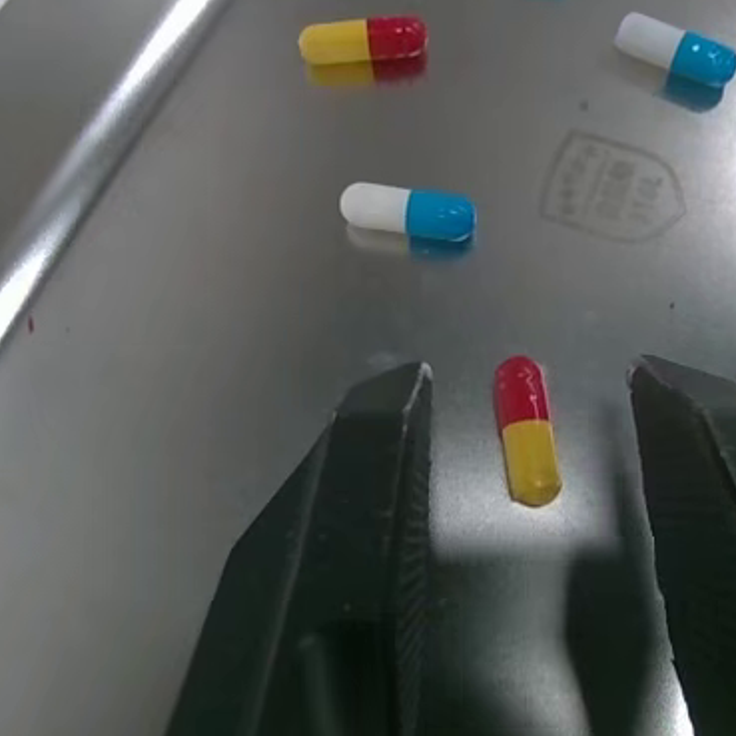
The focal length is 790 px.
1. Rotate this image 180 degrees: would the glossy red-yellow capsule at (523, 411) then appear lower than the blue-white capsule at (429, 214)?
no
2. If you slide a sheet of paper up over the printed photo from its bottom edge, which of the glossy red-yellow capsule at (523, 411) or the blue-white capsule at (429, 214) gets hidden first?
the glossy red-yellow capsule
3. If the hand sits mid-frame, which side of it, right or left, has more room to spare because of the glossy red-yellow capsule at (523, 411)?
left
